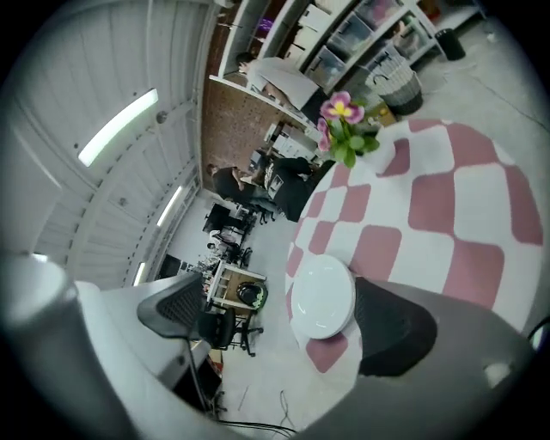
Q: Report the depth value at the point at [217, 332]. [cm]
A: 147.7 cm
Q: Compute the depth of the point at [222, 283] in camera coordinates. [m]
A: 1.712 m
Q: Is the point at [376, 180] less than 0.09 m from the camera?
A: no
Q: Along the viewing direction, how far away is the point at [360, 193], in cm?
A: 22.9 cm
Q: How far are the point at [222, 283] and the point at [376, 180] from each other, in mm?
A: 2079 mm
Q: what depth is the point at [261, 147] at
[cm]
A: 269.1 cm
